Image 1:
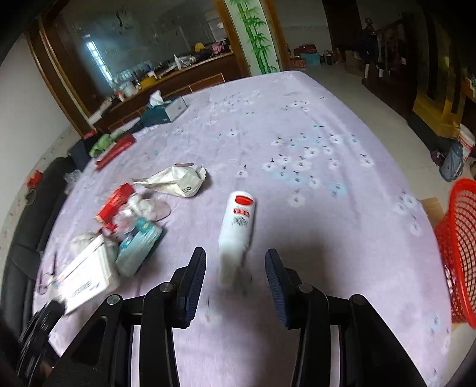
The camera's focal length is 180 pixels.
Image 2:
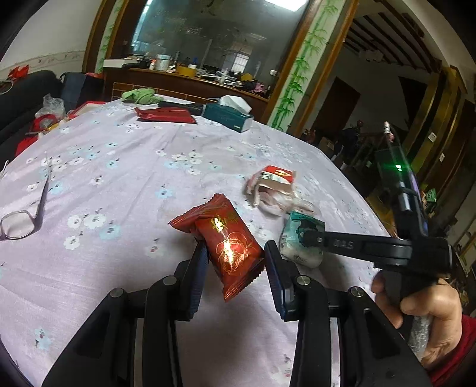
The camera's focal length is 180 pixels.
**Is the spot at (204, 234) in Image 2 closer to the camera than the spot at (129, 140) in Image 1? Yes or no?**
yes

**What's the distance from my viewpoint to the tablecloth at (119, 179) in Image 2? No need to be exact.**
about 0.22 m

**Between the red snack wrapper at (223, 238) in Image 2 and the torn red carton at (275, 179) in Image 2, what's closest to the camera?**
the red snack wrapper

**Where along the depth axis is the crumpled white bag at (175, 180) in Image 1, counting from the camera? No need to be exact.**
about 0.23 m

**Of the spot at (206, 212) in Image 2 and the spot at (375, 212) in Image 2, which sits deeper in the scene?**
the spot at (375, 212) in Image 2

